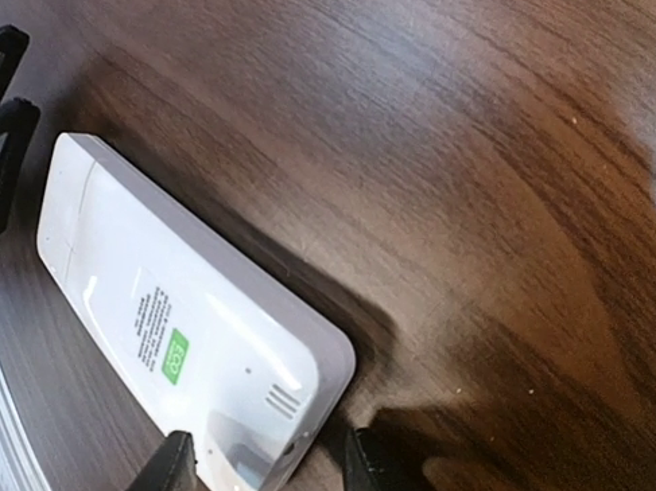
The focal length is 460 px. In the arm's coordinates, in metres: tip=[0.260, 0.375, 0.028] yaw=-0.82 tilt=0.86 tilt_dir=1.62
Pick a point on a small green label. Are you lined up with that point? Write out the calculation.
Small green label: at (177, 353)
Where the gripper would land if it went straight down: (269, 452)
Offset right in the image ~ -0.026 m
Offset up in the image ~ 0.020 m
Image right, in the arm's axes = (cos(yaw), sin(yaw)) = (cos(-0.82), sin(-0.82)) = (0.682, -0.731)
Image up, in the arm's axes = (-sin(yaw), cos(yaw)) = (0.731, 0.682)
Move = offset right * image right + offset up * image up = -0.026 * (0.682, -0.731) + 0.020 * (0.731, 0.682) = (-0.003, 0.033) m
New position = tip + move = (0.260, 0.375) + (-0.003, 0.033) = (0.257, 0.408) m
Length of the move = sqrt((-0.003)**2 + 0.033**2) = 0.033 m
Lined up (within 0.02 m)? 0.033 >= 0.02, so no
